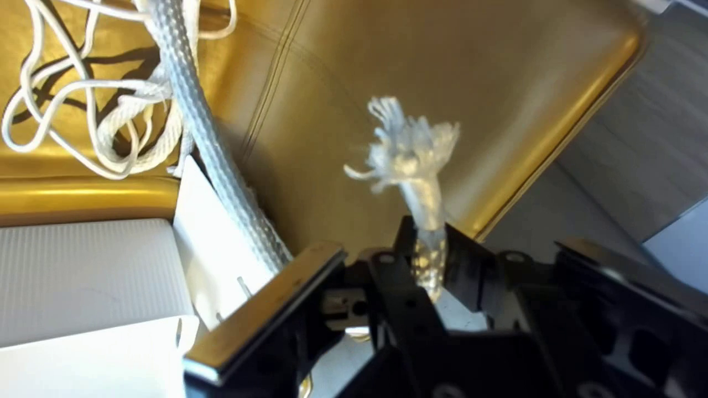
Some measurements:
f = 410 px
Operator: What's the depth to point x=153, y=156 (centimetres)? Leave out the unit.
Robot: 46.8
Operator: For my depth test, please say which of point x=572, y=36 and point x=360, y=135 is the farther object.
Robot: point x=360, y=135
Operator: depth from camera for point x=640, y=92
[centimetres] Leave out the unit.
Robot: 100.0
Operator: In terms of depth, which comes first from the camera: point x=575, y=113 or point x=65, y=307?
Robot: point x=575, y=113
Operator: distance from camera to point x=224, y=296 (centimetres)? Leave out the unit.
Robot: 51.3
